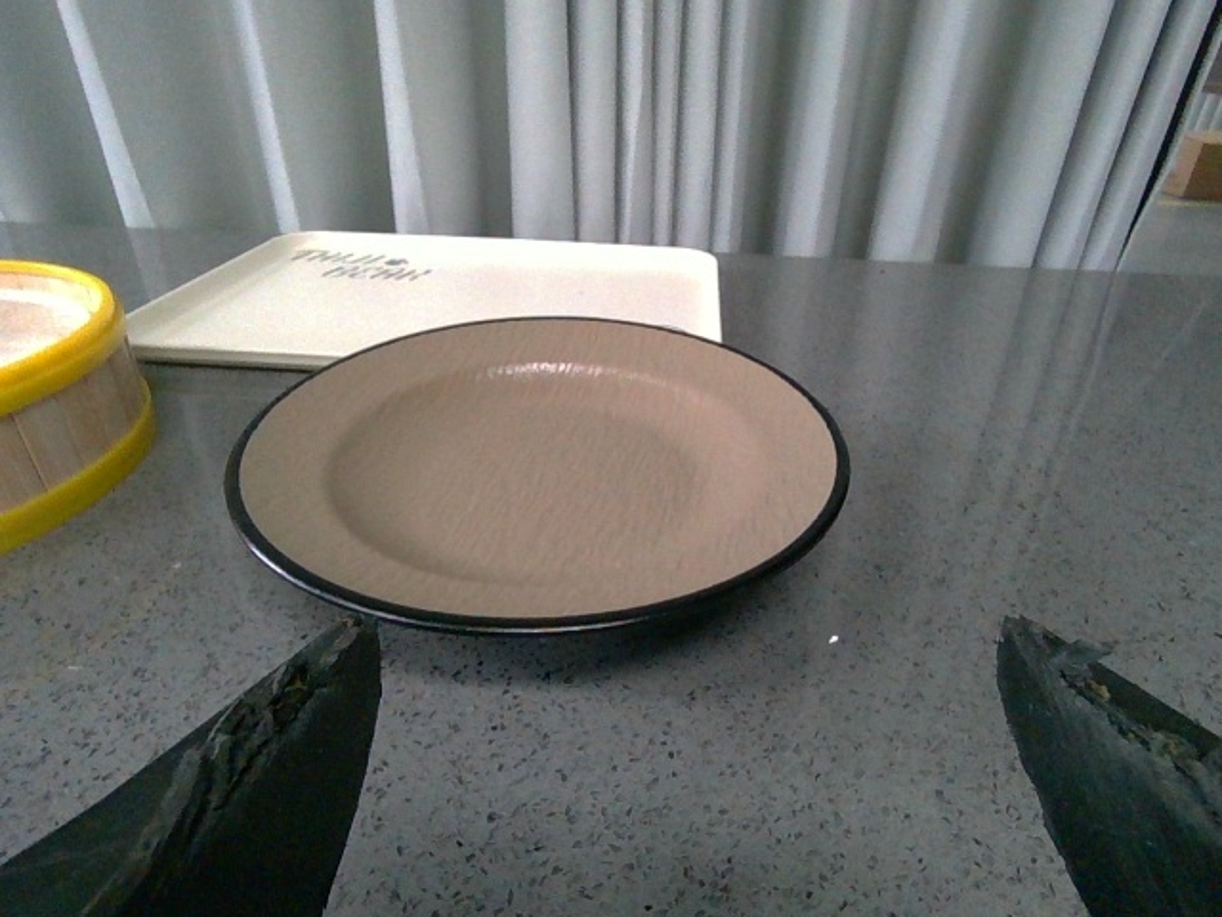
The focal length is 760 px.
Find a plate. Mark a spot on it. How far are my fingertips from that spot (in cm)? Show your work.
Where the fingertips would meet: at (671, 638), depth ≈ 10.0 cm
Plate: at (510, 476), depth ≈ 30.9 cm
Forward = object depth − fingertip depth = 30.9 − 10.0 = 20.9 cm
Right of the fingertips ≈ -4.9 cm
Down from the fingertips ≈ -1.9 cm
Total distance = √(forward² + right² + down²) = √(20.9² + (-4.9)² + (-1.9)²) = 21.6 cm
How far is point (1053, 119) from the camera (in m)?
0.612
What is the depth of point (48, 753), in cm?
21.7
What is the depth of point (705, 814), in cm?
20.2
